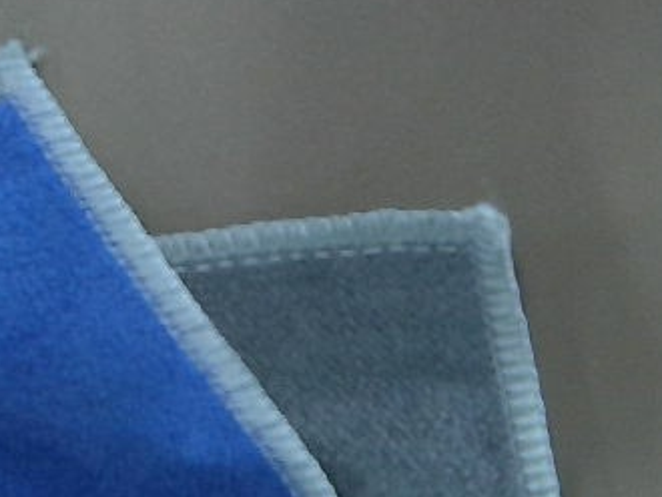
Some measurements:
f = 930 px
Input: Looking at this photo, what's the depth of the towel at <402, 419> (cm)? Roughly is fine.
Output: 16 cm
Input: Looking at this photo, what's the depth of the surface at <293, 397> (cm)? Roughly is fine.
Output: 16 cm
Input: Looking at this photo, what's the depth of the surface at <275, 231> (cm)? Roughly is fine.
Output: 16 cm
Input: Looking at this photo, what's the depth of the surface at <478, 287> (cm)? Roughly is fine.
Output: 16 cm
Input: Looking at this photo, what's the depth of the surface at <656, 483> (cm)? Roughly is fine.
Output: 17 cm
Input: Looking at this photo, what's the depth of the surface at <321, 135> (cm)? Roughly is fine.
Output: 16 cm
